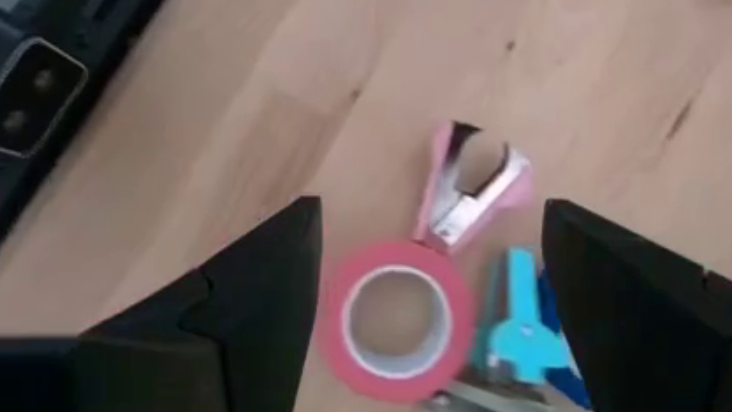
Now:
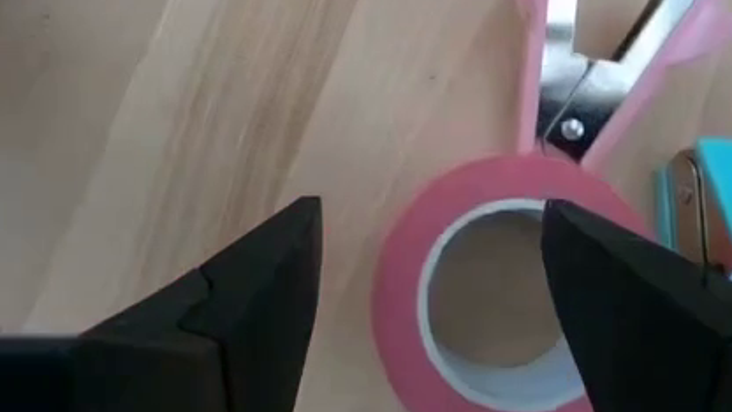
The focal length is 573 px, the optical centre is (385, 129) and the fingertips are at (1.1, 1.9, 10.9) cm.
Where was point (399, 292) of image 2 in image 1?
[334, 309]
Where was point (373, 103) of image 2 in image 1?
[337, 195]
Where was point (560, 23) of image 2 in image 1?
[448, 172]
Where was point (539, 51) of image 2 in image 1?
[434, 185]
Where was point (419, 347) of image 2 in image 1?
[341, 340]
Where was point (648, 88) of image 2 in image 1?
[489, 216]
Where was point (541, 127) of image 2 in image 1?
[429, 226]
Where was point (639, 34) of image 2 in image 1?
[488, 186]
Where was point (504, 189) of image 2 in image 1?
[402, 258]
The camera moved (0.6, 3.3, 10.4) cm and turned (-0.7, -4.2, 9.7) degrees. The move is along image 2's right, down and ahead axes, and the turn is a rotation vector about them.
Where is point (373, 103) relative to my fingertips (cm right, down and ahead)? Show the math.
Match in image 1: (337, 195)
Lens distortion: small
With the camera's turn undone = (337, 195) rotated by (0.7, 4.2, -9.7) degrees = (390, 191)
Disparity in y = 191 - 103 = 88 px
Pixels from centre = 191 - 129 = 62 px
Depth = (focal length * move down - pixels from centre * move ahead) / disparity = (573 * 3.3 - 62 * 10.4) / 88 = (1890.9 - 644.8) / 88 = 1246.1 / 88 = 14.2 cm
Right of the camera = (x - centre x) * depth / focal length = (373 - 385) * 14.2 / 573 = -0.3 cm
Down from the camera = (y - centre y) * depth / focal length = (103 - 129) * 14.2 / 573 = -0.6 cm
Offset = (right, down, depth) - fingertips = (-0.3, -0.6, 14.2) - (1.1, 1.9, 10.9) = (-1.4, -2.5, 3.3) cm
Would closing now pinch that exact spot? no
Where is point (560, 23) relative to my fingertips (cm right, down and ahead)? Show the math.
Match in image 1: (448, 172)
Lens distortion: small
With the camera's turn undone = (448, 172) rotated by (0.7, 4.2, -9.7) degrees = (497, 151)
Disparity in y = 151 - 23 = 128 px
Pixels from centre = 151 - 129 = 22 px
Depth = (focal length * move down - pixels from centre * move ahead) / disparity = (573 * 3.3 - 22 * 10.4) / 128 = (1890.9 - 228.8) / 128 = 1662.1 / 128 = 13.0 cm
Right of the camera = (x - centre x) * depth / focal length = (560 - 385) * 13.0 / 573 = 4.0 cm
Down from the camera = (y - centre y) * depth / focal length = (23 - 129) * 13.0 / 573 = -2.4 cm
Offset = (right, down, depth) - fingertips = (4.0, -2.4, 13.0) - (1.1, 1.9, 10.9) = (2.9, -4.3, 2.1) cm
Would closing now pinch that exact spot? no
